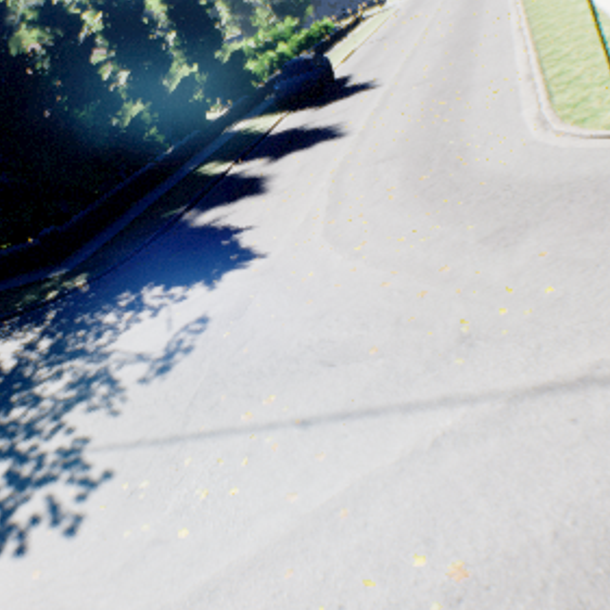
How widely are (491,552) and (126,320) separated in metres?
8.17

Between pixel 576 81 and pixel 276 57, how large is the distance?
91.7 feet

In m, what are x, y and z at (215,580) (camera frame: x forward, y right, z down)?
(5.77, -0.74, 2.08)

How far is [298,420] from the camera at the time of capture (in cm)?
736

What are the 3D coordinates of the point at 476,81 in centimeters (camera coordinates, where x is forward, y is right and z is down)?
(1893, 451, -608)

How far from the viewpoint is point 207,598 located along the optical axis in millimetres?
5639

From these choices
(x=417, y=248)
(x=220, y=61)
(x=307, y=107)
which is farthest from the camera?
(x=220, y=61)

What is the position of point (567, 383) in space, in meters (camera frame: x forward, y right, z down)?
(6.45, 2.12, 0.58)

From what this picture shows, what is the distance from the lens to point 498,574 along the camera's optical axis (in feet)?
16.4

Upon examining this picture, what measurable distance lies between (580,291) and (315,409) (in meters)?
2.92

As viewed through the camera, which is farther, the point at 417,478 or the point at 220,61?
the point at 220,61

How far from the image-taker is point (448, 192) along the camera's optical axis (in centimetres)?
1179

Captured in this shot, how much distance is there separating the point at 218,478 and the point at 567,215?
217 inches

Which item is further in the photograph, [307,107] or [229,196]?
[307,107]

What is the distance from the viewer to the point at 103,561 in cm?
644

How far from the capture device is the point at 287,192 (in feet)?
52.1

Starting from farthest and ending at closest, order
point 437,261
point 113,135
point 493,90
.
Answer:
1. point 113,135
2. point 493,90
3. point 437,261

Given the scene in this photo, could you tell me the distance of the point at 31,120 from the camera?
64.3 feet

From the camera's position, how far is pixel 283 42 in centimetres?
4739

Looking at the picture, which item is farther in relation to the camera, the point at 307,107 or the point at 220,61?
the point at 220,61

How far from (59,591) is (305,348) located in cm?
378

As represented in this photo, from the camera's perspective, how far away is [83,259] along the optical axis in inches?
679

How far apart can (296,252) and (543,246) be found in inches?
167
